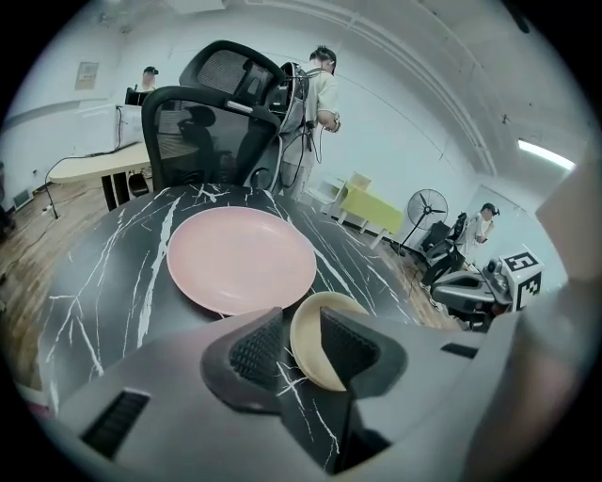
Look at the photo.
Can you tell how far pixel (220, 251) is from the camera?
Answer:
Estimated at 22.8 centimeters.
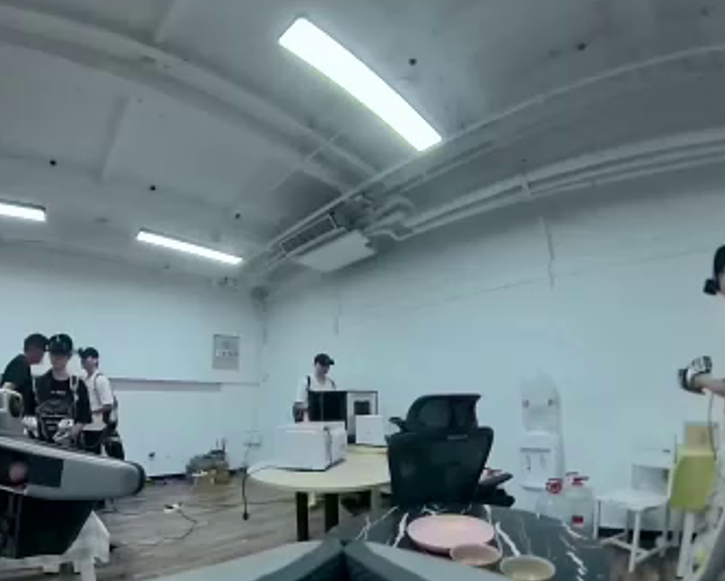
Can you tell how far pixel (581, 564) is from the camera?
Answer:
Estimated at 51.9 centimeters.
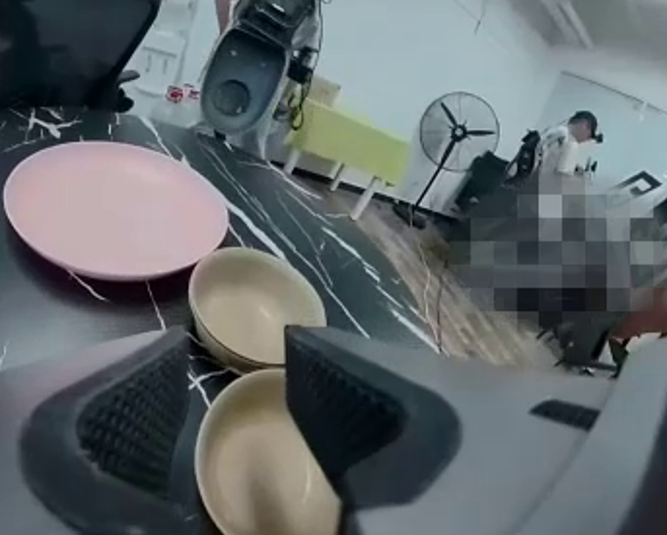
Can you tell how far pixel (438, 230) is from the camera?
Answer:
Estimated at 351.2 centimeters.
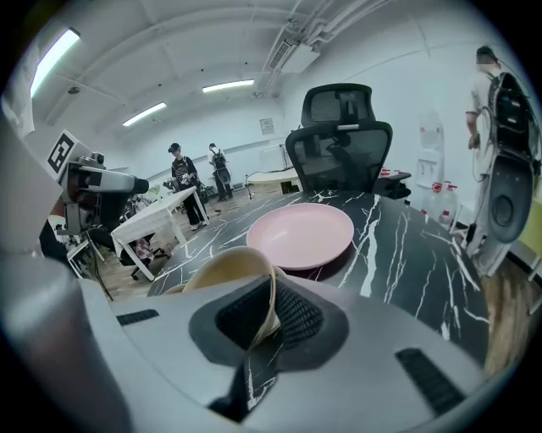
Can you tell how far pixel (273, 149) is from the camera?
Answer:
Estimated at 112.2 centimeters.
